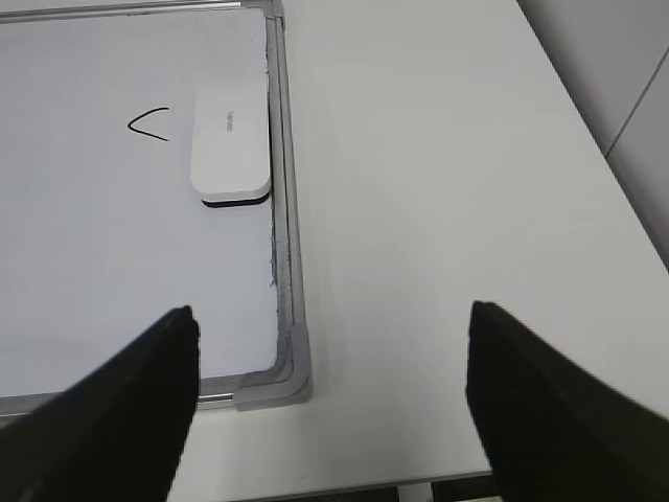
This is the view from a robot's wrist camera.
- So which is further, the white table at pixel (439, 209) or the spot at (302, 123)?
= spot at (302, 123)
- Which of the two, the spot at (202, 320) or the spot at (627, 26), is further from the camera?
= spot at (627, 26)
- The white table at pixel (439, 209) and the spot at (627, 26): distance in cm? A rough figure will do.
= 21
